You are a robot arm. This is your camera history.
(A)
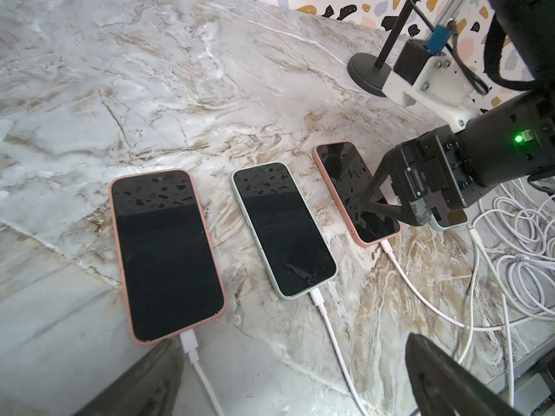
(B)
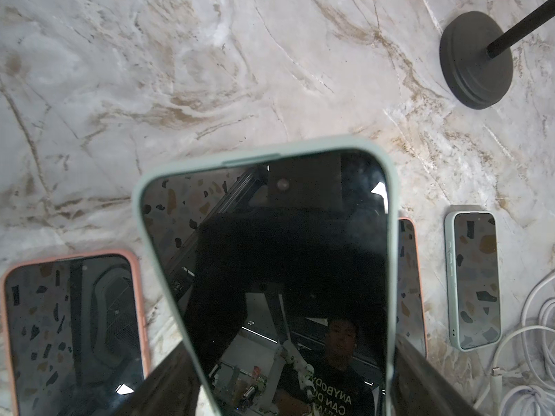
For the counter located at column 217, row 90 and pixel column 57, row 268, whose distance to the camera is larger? The counter located at column 217, row 90.
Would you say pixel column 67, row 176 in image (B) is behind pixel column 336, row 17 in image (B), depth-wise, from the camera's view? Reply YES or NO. NO.
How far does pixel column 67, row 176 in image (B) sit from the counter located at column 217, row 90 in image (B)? 12.6 cm.
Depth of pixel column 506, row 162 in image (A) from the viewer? 16.2 cm.
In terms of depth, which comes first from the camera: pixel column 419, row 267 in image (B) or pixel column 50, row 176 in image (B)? Pixel column 50, row 176 in image (B).
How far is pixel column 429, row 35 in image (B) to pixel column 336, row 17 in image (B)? 12.8 cm.
